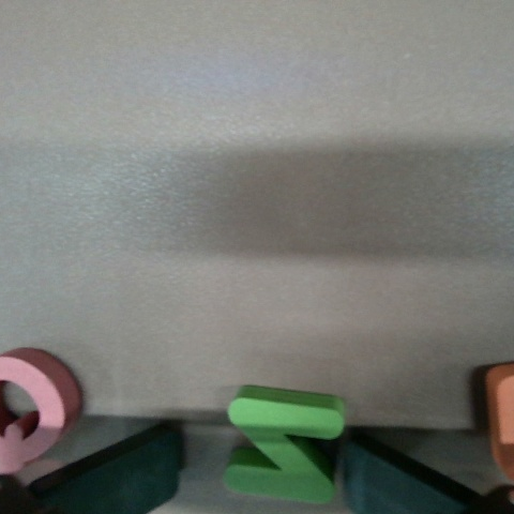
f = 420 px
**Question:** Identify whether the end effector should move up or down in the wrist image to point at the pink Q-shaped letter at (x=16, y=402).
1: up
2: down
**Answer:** 1

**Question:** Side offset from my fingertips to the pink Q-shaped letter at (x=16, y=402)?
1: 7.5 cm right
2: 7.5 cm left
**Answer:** 2

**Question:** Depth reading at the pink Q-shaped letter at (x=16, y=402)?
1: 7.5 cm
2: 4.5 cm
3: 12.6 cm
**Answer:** 3

